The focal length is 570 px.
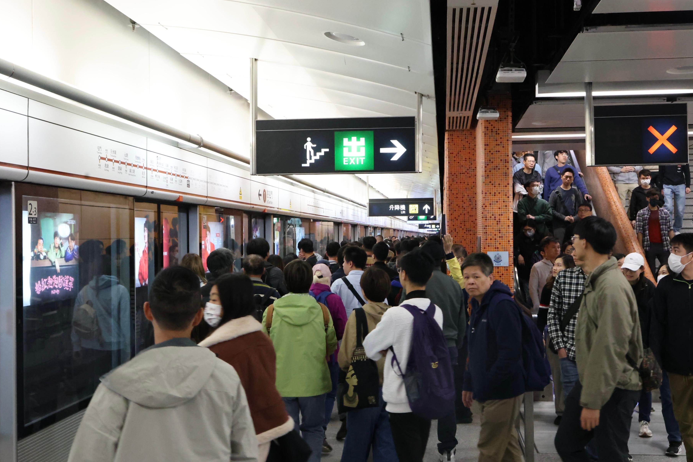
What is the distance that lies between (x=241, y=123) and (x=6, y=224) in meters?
5.64

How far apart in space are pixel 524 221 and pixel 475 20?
15.8ft

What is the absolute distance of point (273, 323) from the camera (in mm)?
3642

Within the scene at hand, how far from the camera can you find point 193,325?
188cm

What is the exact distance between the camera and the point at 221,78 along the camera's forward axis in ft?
25.2

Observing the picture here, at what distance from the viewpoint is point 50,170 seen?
13.5 feet

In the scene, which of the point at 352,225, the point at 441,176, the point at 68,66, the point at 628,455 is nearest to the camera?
the point at 628,455

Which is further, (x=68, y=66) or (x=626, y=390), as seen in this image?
(x=68, y=66)

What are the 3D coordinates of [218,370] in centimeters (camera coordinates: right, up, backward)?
(-38, -42, -169)

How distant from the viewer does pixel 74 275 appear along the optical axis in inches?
182

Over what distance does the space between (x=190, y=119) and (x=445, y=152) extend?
4.64 metres

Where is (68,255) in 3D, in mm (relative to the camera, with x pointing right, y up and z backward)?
(-2206, -193, -4524)

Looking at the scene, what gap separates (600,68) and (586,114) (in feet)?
1.85

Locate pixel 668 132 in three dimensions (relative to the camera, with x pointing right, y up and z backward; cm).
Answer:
(355, 109, -621)

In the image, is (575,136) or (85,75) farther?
(575,136)

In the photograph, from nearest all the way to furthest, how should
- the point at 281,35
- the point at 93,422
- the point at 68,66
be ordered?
the point at 93,422, the point at 68,66, the point at 281,35

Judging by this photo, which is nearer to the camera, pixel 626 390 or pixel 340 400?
pixel 626 390

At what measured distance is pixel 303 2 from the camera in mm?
4764

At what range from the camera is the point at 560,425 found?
3009 millimetres

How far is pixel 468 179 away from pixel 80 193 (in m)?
6.74

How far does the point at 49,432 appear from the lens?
420cm

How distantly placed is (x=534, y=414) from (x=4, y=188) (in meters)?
5.06

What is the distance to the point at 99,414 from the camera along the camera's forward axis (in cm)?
155
